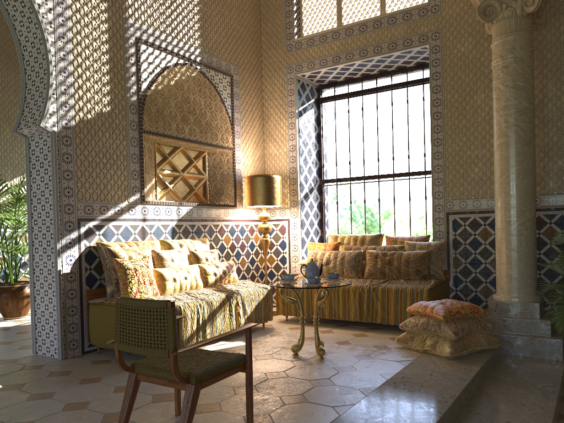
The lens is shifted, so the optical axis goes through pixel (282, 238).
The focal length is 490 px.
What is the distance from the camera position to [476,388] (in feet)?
18.5

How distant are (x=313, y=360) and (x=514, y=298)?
326cm

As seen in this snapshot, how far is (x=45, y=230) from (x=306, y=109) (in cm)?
610

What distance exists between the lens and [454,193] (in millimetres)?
8623

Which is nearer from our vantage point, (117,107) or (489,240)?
(117,107)

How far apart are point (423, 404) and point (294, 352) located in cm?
225

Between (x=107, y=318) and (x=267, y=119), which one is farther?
(x=267, y=119)

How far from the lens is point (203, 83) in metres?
9.15

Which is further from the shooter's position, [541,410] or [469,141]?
[469,141]

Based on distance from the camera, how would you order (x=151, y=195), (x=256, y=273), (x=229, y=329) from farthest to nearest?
(x=256, y=273)
(x=151, y=195)
(x=229, y=329)

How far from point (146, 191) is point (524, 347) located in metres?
6.22

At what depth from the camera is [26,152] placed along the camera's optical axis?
22.7ft

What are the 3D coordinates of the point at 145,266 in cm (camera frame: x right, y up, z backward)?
(-197, -40, -702)

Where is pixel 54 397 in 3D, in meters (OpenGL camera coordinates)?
(-2.38, -1.67, -5.11)

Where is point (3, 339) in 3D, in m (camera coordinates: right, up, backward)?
(-4.66, -1.68, -8.16)

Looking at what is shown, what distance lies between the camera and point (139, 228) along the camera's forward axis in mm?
7817

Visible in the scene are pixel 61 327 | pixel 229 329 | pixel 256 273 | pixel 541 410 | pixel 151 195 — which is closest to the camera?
pixel 541 410

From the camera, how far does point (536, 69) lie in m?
7.87

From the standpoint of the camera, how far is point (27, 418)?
4.54m

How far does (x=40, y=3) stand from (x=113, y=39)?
1.15m

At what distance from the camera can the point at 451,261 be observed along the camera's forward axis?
8674 millimetres

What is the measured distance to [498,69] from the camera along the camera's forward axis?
7.36 metres

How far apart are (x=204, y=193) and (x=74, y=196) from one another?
307cm
